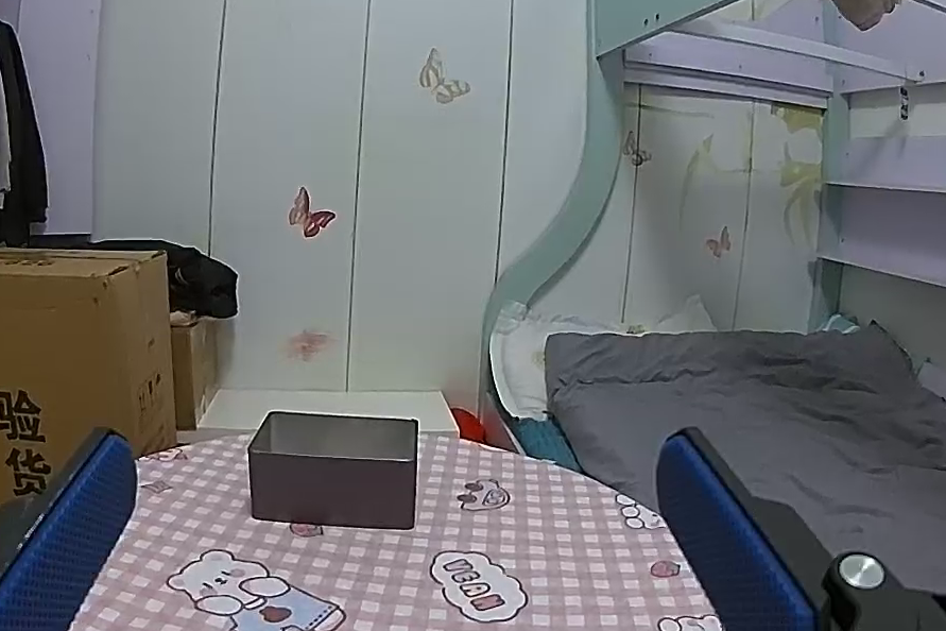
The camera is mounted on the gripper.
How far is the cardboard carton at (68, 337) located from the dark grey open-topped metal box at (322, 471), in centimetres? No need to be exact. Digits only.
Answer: 71
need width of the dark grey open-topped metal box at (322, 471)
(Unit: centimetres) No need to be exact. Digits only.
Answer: 14
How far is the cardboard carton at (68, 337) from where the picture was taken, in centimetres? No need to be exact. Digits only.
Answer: 103
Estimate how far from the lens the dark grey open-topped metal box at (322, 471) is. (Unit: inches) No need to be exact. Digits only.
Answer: 20
